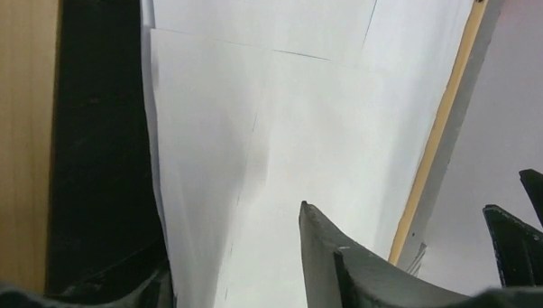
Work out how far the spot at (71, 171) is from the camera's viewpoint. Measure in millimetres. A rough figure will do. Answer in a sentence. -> From where the picture was taken, the spot at (71, 171) is about 101 millimetres away.
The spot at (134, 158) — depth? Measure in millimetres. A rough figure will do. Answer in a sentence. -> Along the camera's viewing axis, the spot at (134, 158) is 116 millimetres out.
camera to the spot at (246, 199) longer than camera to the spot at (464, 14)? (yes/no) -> No.
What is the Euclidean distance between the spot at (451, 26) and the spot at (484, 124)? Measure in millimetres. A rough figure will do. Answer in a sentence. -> The vector from the spot at (451, 26) to the spot at (484, 124) has a length of 330 millimetres.
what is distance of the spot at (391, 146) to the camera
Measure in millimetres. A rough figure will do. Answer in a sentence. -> The z-distance from the camera to the spot at (391, 146) is 312 millimetres.
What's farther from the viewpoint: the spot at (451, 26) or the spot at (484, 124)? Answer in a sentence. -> Comparing the spot at (451, 26) with the spot at (484, 124), the object at greater depth is the spot at (484, 124).
